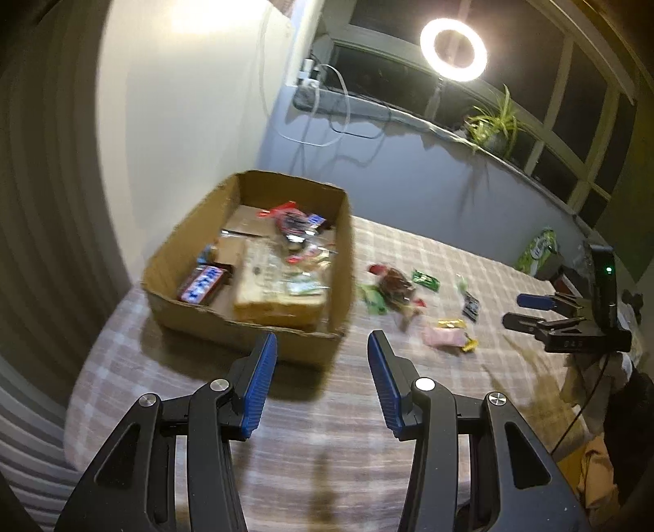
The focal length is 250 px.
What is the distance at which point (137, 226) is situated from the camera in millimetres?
225

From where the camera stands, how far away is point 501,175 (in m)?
0.697

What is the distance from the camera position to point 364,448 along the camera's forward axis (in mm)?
162

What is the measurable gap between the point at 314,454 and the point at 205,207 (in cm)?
27.4

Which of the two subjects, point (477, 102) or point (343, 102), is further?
point (477, 102)

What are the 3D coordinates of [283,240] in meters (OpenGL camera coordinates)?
(-0.040, 0.033, -0.250)

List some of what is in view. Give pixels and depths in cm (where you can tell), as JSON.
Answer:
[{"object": "ring light", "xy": [454, 49]}, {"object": "green bag", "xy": [539, 245]}, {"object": "cardboard box", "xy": [285, 346], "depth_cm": 17.0}, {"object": "tan packet", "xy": [278, 286], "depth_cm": 21.9}, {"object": "potted plant", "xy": [493, 122], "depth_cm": 61.2}]

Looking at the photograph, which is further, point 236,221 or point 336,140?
point 336,140

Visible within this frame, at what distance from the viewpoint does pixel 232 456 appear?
0.449 ft

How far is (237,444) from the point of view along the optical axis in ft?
0.475

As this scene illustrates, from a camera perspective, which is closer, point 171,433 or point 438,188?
point 171,433

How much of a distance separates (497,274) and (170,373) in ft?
1.810

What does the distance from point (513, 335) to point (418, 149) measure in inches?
24.99

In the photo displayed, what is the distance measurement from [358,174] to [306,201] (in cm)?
48.5

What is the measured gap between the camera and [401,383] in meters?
0.079

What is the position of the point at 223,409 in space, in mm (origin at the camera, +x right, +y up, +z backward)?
(-32, -45, -68)

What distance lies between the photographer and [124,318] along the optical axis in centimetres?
19.1

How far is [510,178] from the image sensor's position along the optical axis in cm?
69.4
